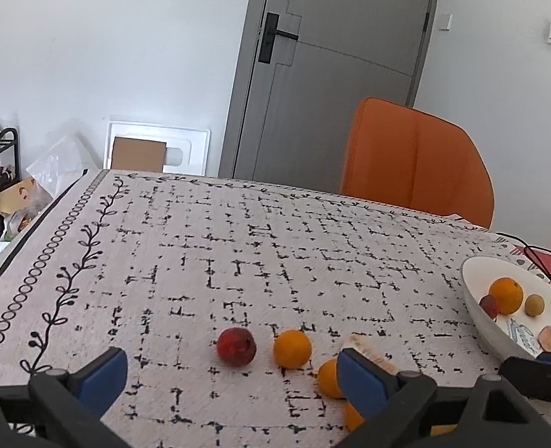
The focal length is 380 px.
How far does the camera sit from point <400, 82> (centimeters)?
169.0 centimeters
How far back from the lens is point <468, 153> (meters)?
0.881 meters
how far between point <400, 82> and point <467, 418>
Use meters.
1.878 meters
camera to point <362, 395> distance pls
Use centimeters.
11.0 centimeters
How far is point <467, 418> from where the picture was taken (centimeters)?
6.8 centimeters
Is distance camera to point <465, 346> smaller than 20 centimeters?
No
